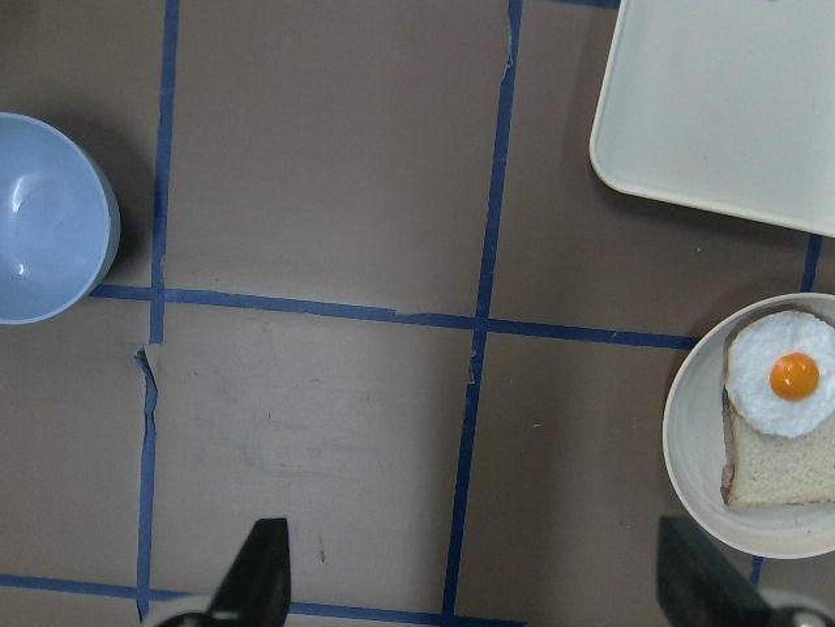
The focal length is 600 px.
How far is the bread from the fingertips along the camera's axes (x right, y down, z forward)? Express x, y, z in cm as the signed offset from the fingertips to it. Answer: 24.7, 5.9, 28.9
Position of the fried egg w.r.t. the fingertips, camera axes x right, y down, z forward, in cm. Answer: 24.3, -2.6, 26.9
